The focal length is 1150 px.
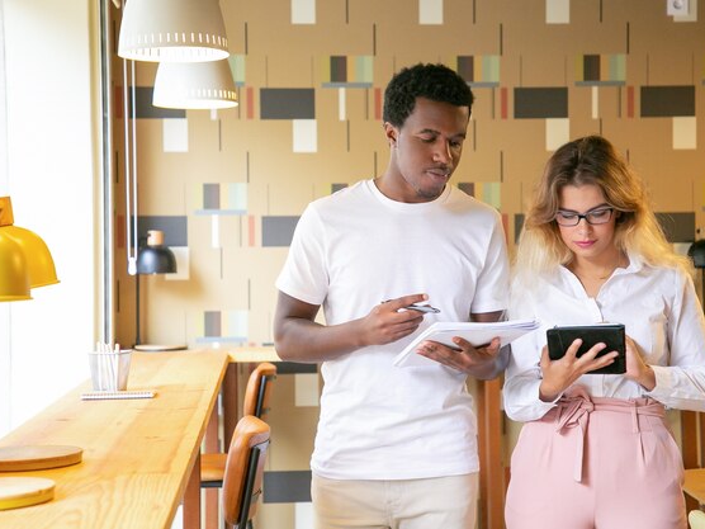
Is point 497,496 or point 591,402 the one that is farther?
point 497,496

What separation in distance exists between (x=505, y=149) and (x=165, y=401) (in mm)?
2745

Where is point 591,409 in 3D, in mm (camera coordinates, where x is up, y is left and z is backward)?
(-306, -505, -2443)

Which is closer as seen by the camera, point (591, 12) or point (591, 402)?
point (591, 402)

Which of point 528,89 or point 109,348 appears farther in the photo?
point 528,89

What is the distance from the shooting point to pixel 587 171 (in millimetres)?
2484

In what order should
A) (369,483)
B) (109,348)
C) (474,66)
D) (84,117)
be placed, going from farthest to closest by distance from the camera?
1. (474,66)
2. (84,117)
3. (109,348)
4. (369,483)

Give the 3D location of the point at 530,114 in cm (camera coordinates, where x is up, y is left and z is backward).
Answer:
(73, -87, -565)

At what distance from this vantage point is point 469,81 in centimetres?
564

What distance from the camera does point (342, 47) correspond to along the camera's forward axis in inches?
220

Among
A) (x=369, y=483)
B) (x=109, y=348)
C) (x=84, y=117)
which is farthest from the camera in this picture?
(x=84, y=117)

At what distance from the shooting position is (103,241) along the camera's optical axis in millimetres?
5192

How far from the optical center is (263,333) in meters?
5.58

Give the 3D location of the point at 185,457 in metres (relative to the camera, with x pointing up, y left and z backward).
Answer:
(-0.39, 0.34, -2.34)

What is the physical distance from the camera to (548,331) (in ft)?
7.76

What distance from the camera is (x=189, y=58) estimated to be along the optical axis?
3351mm

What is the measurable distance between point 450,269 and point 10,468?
0.96 meters

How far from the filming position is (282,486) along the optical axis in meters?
5.59

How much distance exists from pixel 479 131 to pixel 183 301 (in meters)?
1.66

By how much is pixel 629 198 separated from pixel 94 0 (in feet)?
10.3

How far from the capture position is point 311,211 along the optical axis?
8.23 ft

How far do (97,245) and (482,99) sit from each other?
6.55 feet

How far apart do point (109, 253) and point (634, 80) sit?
2.67m
